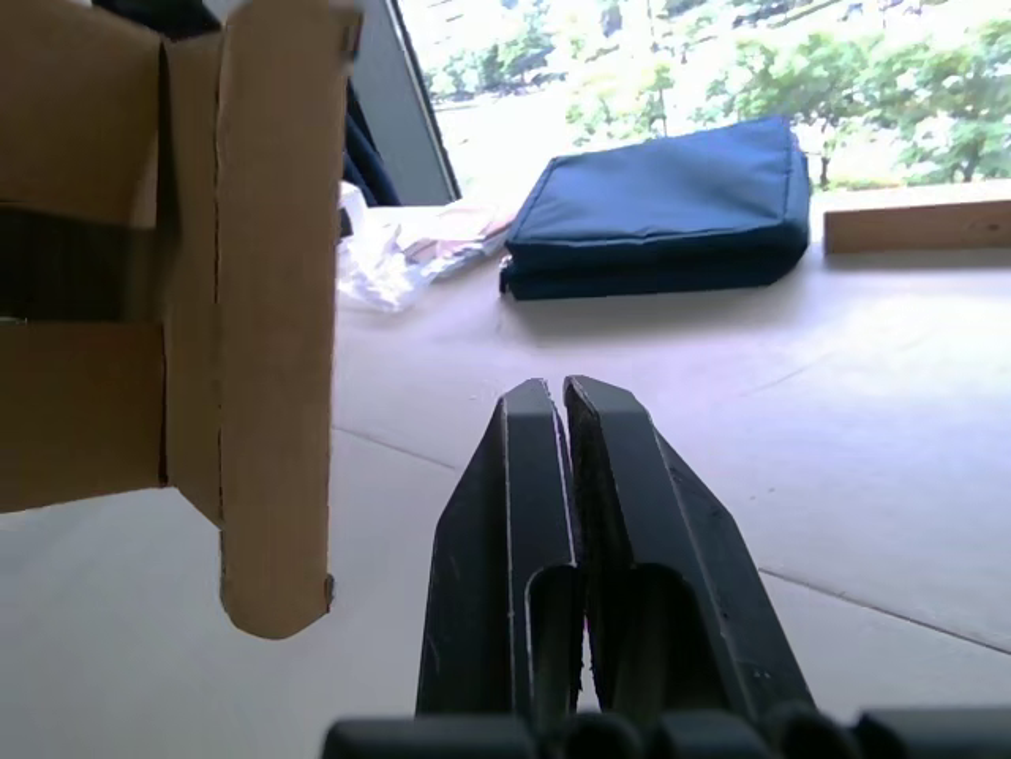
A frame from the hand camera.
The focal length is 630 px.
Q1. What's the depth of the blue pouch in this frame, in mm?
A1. The blue pouch sits about 448 mm away.

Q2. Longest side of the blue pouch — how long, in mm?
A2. I make the blue pouch about 210 mm.

